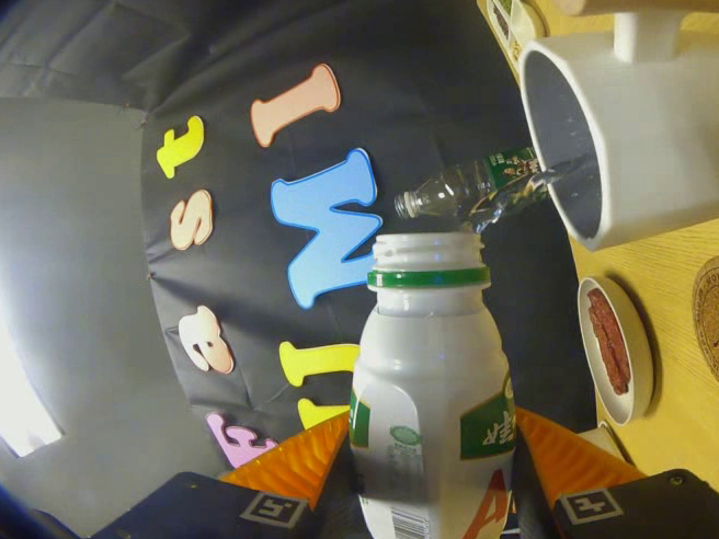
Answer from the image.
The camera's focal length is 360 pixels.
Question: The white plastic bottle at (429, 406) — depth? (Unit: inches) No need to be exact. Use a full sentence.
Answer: The range from the camera to the white plastic bottle at (429, 406) is 3 inches.

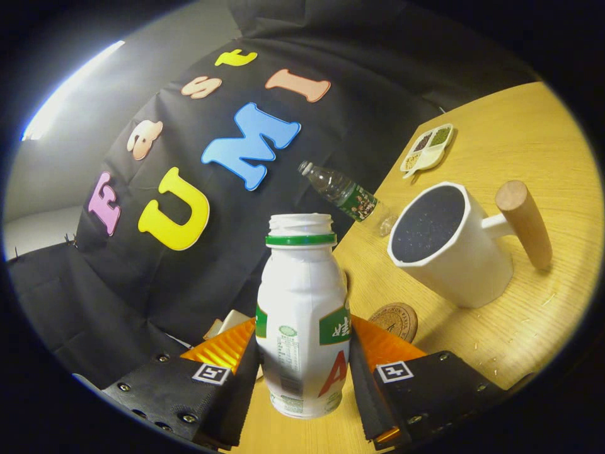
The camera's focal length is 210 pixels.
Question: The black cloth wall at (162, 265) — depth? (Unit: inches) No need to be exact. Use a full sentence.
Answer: The range from the camera to the black cloth wall at (162, 265) is 28 inches.

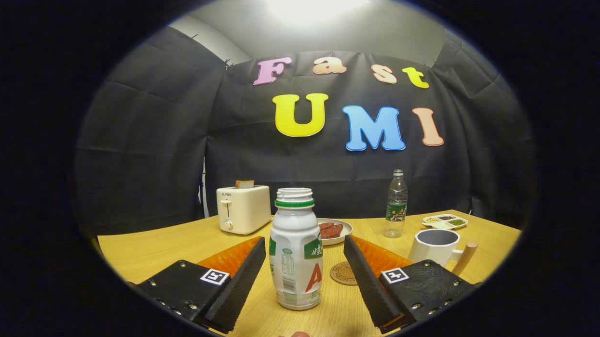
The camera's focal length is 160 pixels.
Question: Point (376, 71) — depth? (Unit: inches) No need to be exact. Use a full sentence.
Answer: The range from the camera to point (376, 71) is 32 inches.

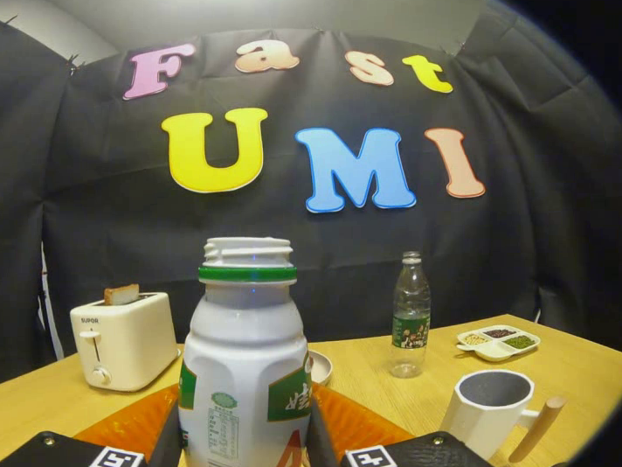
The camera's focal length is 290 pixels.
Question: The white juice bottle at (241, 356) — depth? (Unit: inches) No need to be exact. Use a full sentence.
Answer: The range from the camera to the white juice bottle at (241, 356) is 3 inches.

